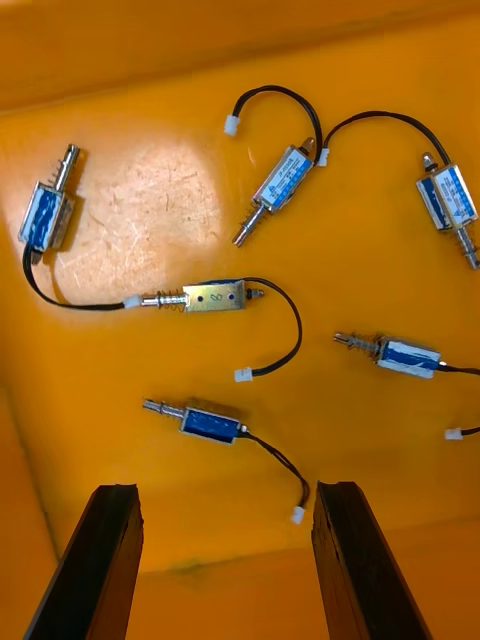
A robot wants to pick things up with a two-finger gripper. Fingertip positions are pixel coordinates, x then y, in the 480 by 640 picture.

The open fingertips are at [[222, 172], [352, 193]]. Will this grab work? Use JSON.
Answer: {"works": true}

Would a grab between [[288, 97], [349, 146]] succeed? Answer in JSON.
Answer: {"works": false, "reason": "slips"}

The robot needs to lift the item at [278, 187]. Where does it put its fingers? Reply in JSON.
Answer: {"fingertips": [[249, 162], [314, 203]]}

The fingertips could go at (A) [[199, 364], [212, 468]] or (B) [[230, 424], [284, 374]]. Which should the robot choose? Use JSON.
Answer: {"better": "A", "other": "finger_hits_object"}

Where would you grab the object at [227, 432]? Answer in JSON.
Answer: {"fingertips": [[200, 448], [222, 387]]}

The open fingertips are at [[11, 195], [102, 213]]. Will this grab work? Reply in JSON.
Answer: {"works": true}

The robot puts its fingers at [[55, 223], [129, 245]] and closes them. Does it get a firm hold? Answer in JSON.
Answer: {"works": false, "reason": "finger_hits_object"}

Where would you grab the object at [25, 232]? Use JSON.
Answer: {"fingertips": [[14, 211], [88, 236]]}

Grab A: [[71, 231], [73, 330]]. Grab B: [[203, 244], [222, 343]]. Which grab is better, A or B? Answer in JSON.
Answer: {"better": "B", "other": "misses"}

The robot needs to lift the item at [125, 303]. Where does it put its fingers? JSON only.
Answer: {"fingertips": [[187, 342], [195, 243]]}

